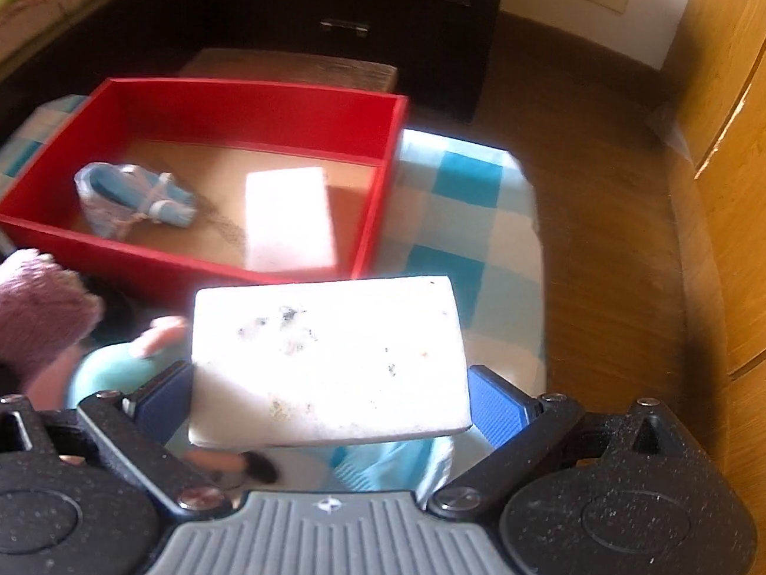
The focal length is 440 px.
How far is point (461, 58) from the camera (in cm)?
69.2
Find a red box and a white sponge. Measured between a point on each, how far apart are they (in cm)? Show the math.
Red box: pixel (330, 124), depth ≈ 35.3 cm
White sponge: pixel (290, 233), depth ≈ 30.4 cm
Offset across the image ≈ 9.9 cm
Depth offset = 35.3 - 30.4 = 4.9 cm
Total distance = √(offset across the image² + depth offset²) = √(9.9² + 4.9²) = 11.0 cm
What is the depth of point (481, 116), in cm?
82.4
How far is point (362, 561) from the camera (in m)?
0.04
